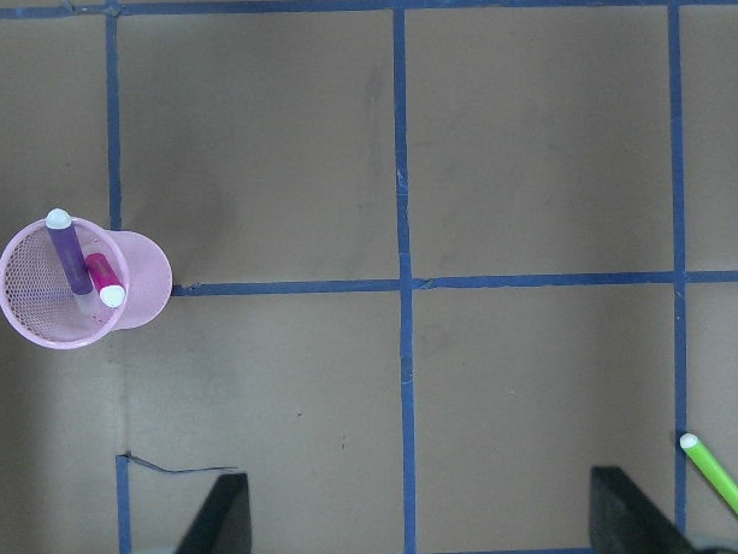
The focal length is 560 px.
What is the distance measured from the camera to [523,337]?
481 mm

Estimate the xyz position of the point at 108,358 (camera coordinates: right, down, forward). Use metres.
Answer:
(-0.222, 0.070, 0.480)

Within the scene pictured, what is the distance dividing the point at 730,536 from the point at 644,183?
32.2cm

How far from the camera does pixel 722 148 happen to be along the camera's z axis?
0.478 metres

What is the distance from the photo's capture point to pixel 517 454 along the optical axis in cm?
48.3

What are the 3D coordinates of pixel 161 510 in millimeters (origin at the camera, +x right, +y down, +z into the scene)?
(-178, 201, 482)

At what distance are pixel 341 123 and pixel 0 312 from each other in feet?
1.092

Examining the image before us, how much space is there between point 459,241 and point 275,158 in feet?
0.568

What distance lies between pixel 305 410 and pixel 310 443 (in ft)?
0.097

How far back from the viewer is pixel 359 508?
48.3cm

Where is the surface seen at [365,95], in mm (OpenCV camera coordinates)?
(-3, -155, 476)

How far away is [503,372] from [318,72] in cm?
30.3

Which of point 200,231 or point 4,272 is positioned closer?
point 4,272

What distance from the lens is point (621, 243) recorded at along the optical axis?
48.0 cm

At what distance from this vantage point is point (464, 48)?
0.476 metres

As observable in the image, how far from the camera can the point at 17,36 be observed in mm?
474

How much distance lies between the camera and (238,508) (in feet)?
0.441

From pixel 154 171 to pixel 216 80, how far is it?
0.094 metres

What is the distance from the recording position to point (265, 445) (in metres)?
0.482
